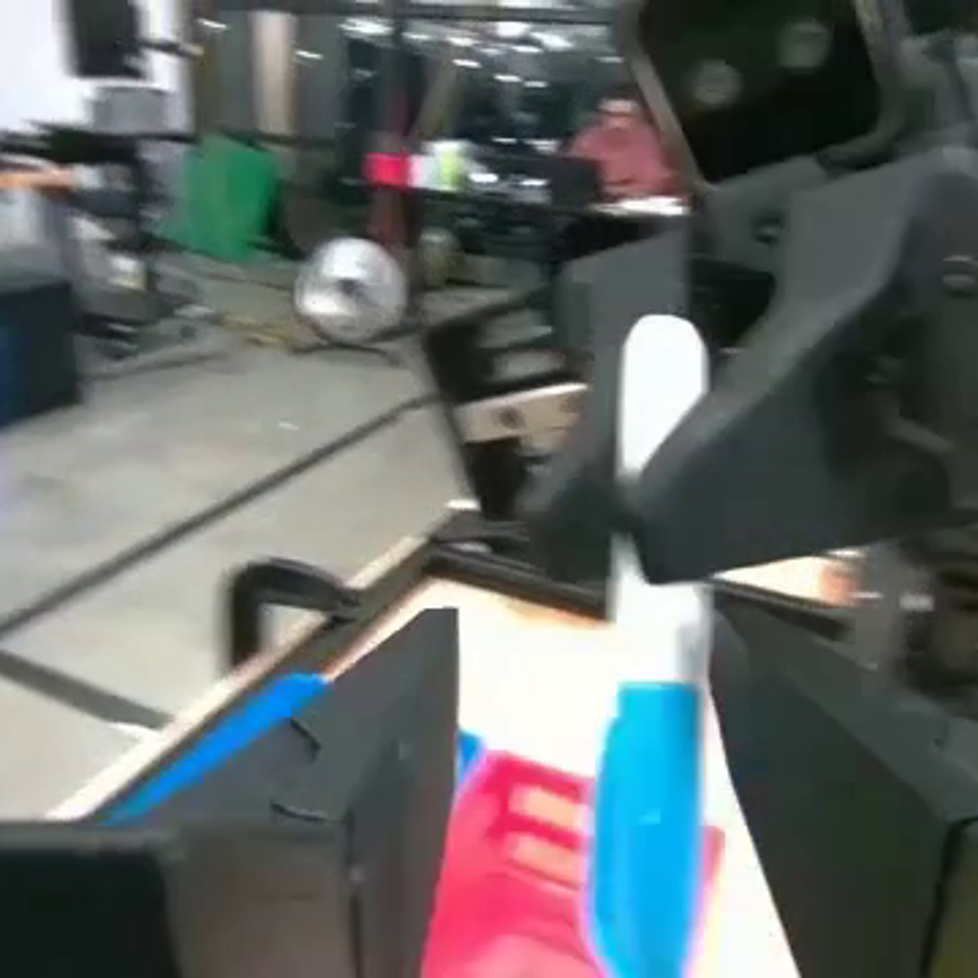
- wrist-cam vertical offset from the tool axis to the blue-and-white marker @ column 650, row 734: down: 9 millimeters
- end effector aim correction toward the held marker @ column 653, row 789: right: 7 millimeters, down: 15 millimeters
- hand lateral shift for the blue-and-white marker @ column 650, row 734: right: 7 millimeters
